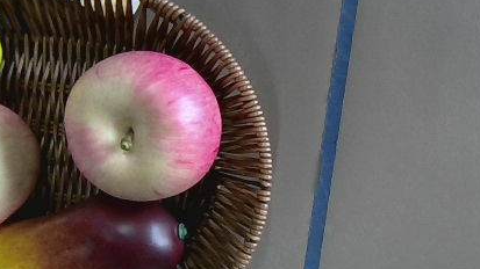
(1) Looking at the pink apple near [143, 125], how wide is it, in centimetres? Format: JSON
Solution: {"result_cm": 7.8}
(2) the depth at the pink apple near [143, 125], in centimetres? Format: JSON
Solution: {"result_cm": 27.0}
